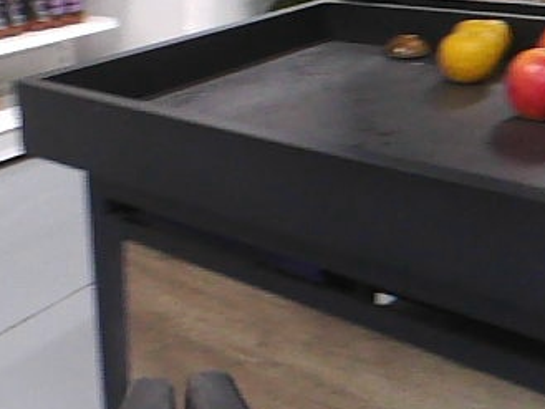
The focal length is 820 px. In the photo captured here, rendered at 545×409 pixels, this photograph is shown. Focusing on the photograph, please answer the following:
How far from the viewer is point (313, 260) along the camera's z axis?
2.890ft

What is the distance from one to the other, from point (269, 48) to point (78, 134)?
522 millimetres

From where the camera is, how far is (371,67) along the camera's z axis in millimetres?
1364

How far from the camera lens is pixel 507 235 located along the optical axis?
0.708 meters

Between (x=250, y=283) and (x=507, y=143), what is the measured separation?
346 mm

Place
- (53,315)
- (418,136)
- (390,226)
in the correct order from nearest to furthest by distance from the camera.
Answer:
(390,226) < (418,136) < (53,315)

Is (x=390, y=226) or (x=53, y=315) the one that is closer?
(x=390, y=226)

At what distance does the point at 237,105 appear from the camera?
1.162m

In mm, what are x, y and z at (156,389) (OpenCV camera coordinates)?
(-16, 26, 111)

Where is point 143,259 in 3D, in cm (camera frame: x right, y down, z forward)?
(-17.9, 7.6, 111.7)

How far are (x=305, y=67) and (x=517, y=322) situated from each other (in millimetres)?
715

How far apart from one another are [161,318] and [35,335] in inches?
33.57

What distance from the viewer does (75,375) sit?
5.659 feet

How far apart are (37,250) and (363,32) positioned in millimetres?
1204

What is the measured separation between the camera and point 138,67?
3.920ft

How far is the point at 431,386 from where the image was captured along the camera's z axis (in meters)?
0.889

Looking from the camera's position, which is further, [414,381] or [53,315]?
[53,315]

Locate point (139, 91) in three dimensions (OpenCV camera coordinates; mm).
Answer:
(-196, -166, 1196)

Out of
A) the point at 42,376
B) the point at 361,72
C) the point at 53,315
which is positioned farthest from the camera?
the point at 53,315

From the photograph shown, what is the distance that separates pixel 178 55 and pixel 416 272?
2.064ft

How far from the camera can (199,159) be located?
896 mm

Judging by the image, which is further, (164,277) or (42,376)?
(42,376)

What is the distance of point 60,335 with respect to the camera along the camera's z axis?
1.869 meters
